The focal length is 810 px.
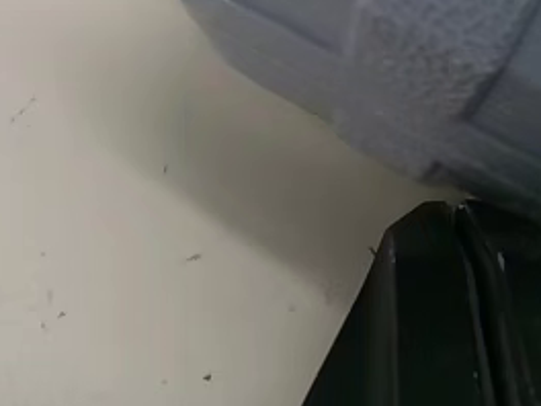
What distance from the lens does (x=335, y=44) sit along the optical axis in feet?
0.220

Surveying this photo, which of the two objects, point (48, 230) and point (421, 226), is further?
point (48, 230)

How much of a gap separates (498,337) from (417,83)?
0.88 inches

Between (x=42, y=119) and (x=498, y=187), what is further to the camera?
(x=42, y=119)

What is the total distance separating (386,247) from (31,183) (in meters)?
0.048

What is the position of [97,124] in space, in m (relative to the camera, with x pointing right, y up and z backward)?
(-0.021, 0.010, -0.106)

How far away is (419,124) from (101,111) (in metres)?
0.050

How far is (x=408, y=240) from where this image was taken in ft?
0.263

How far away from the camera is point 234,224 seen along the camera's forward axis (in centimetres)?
10.3

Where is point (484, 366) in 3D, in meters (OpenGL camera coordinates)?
(0.018, -0.013, -0.065)

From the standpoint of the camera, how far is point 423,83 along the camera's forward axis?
65 mm

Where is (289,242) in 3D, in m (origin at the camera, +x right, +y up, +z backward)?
(0.003, -0.005, -0.102)

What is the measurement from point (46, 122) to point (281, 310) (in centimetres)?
3.8

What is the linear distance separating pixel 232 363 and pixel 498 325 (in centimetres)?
4.1

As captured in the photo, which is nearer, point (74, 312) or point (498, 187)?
point (498, 187)

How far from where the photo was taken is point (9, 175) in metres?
0.106

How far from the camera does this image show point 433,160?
0.249 ft

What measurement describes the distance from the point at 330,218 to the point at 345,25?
4.1 cm

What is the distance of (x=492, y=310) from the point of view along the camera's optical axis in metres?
0.069

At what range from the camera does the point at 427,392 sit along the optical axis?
0.205 feet

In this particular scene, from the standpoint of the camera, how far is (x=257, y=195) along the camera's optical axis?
0.103 meters
